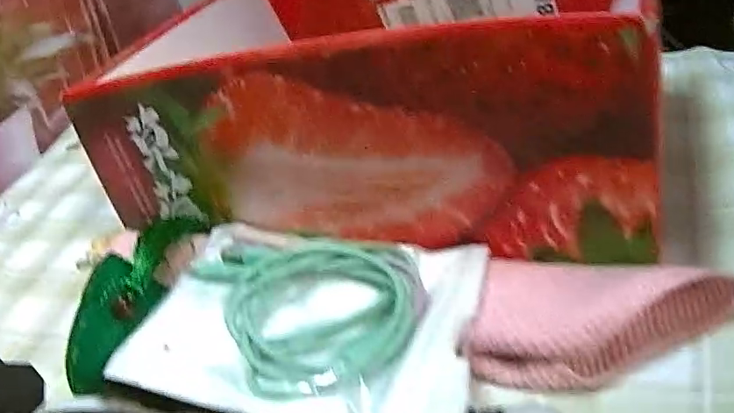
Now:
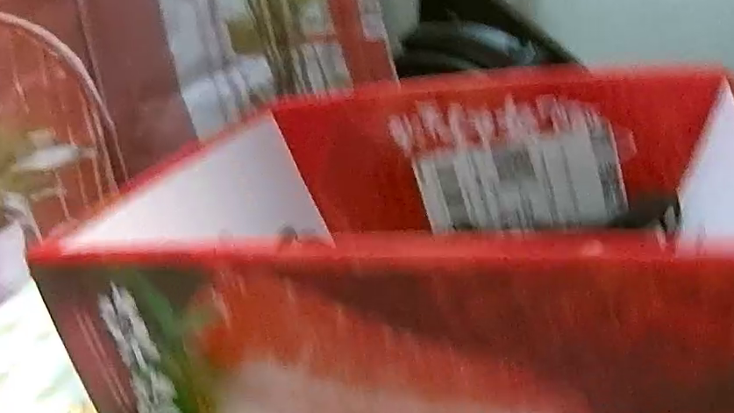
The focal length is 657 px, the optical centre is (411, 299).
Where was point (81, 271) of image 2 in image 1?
[111, 97]
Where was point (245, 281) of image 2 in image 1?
[244, 81]
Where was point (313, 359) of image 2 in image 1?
[299, 138]
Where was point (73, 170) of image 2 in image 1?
[72, 55]
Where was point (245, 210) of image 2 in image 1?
hidden
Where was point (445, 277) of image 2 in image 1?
[390, 55]
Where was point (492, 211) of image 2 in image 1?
hidden
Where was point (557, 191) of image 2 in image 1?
hidden
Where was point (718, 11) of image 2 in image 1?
out of view
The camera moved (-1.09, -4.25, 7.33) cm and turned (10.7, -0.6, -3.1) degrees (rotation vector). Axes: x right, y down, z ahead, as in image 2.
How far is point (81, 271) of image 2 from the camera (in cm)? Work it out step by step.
Match in image 1: (111, 97)
Lens distortion: too large to triangulate
Depth ≈ 25.0 cm
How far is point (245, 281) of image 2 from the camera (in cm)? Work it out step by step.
Match in image 1: (244, 81)
Lens distortion: too large to triangulate
Depth ≈ 21.5 cm
